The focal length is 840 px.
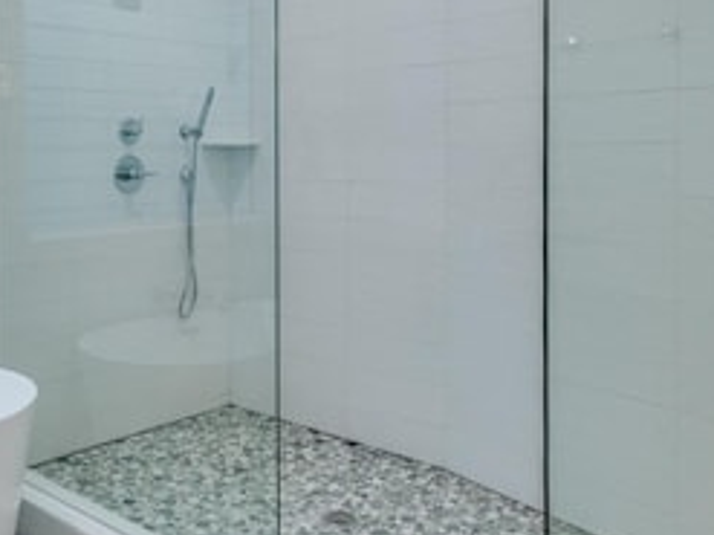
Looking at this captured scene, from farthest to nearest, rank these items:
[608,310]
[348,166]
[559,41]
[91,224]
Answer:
[348,166] > [91,224] > [608,310] > [559,41]

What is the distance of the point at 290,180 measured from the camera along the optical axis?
342 centimetres

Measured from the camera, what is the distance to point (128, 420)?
2.81 meters

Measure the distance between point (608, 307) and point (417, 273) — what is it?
975 mm

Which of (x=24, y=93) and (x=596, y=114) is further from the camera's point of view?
(x=24, y=93)

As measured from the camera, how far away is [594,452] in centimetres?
225

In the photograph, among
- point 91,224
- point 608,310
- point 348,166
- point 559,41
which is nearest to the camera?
point 559,41

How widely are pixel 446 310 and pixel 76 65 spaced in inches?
59.9

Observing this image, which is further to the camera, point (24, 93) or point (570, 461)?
point (24, 93)

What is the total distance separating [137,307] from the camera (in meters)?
2.68

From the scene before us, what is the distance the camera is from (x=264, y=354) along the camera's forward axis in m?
2.35

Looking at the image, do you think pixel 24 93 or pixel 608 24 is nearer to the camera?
pixel 608 24

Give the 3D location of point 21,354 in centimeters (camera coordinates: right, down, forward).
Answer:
(-116, 30, 276)

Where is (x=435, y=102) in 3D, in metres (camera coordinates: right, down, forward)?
(0.25, -0.58, 2.98)

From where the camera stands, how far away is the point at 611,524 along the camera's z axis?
231cm

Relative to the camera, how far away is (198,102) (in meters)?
2.49

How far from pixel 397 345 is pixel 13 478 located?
1.52 meters

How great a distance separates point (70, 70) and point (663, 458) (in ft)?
6.73

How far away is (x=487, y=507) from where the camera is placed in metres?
2.88

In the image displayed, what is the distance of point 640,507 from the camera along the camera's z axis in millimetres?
2350

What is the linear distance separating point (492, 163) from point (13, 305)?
5.57 ft

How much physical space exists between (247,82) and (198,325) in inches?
30.0

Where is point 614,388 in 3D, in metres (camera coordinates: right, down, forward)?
(0.61, 0.29, 2.28)
